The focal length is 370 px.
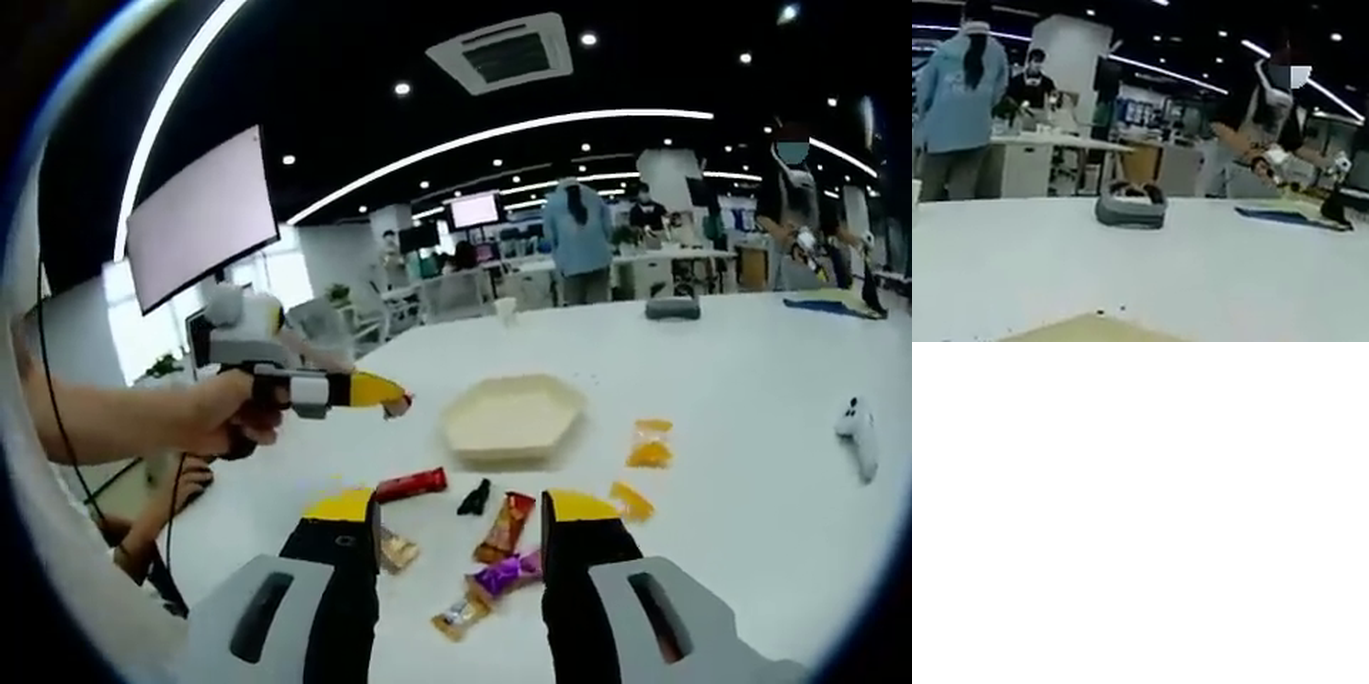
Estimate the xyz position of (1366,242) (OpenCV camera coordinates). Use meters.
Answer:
(0.817, 0.229, 1.136)

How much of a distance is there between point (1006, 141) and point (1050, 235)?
207.8 cm

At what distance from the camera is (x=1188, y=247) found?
750mm

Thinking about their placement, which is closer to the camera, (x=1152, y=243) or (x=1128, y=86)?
(x=1152, y=243)

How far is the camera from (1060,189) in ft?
13.983

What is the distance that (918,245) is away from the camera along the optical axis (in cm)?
54.5

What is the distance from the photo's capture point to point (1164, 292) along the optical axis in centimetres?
51.9

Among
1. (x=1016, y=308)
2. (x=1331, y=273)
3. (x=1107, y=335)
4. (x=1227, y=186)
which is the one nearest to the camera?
(x=1107, y=335)

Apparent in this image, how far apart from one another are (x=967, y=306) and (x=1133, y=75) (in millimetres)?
5790

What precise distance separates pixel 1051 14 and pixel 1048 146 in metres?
3.360

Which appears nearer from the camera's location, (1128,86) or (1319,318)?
(1319,318)

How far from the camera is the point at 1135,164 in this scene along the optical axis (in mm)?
4705

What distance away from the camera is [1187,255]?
2.295 feet

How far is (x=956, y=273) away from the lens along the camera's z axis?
475 millimetres

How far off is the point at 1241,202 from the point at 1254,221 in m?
0.301

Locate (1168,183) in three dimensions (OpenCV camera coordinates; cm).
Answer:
(36.1, 15.9, 479.3)

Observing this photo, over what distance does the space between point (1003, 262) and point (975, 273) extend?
59 mm

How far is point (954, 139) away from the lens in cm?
185.5

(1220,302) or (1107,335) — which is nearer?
(1107,335)

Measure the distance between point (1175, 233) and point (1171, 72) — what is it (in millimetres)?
5387

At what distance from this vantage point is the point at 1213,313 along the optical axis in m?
0.474

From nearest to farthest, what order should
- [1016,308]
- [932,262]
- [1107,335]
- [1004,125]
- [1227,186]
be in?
1. [1107,335]
2. [1016,308]
3. [932,262]
4. [1227,186]
5. [1004,125]

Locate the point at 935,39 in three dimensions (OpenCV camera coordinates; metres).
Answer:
(-3.350, -2.308, 5.038)
